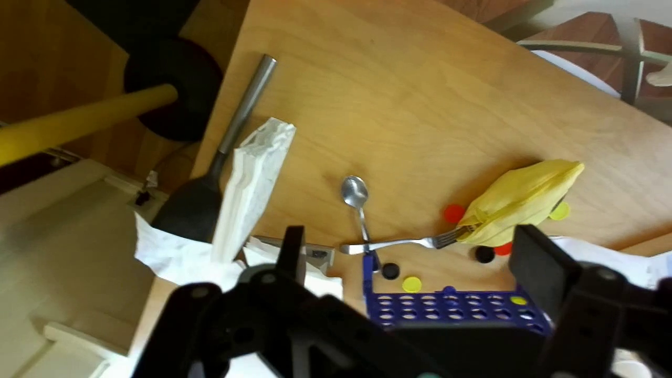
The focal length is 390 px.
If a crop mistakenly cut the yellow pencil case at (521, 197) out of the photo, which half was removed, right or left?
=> Right.
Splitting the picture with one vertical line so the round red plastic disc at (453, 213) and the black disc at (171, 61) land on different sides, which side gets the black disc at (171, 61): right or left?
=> Left.
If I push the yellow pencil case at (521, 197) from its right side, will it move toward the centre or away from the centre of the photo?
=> Toward the centre.
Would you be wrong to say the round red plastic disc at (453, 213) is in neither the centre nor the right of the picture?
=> Yes.
